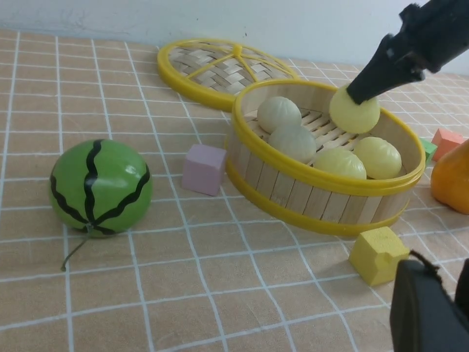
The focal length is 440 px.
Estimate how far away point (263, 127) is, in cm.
50.1
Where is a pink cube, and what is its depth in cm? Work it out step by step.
Position in the image: (204, 160)
Edges: (198, 192), (209, 146)
Size in pixels = √((209 − 198)² + (192 − 146)²) = 47 px
Real size ≈ 4.7 cm
Distance from the camera = focal length × real size ÷ size in pixels = 440 × 4.7 ÷ 47 = 44.0 cm
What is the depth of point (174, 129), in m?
0.52
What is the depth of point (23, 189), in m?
0.38
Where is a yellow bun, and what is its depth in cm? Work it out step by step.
Position in the image: (354, 118)
Edges: (330, 100), (377, 121)
Size in pixels = √((377 − 330)² + (121 − 100)²) = 51 px
Real size ≈ 6.0 cm
Distance from the camera = focal length × real size ÷ size in pixels = 440 × 6.0 ÷ 51 = 51.8 cm
